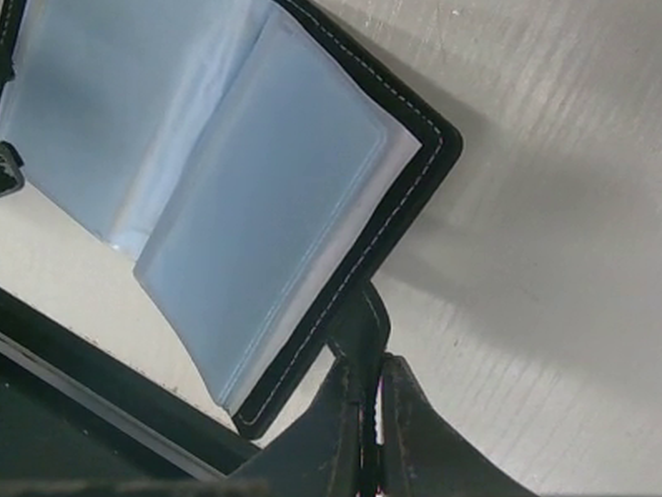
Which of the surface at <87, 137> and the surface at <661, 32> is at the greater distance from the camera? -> the surface at <87, 137>
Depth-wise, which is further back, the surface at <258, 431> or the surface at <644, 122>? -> the surface at <258, 431>
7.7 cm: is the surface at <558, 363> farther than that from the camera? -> yes
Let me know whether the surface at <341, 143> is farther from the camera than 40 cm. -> no
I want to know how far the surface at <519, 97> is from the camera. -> 16.0 cm
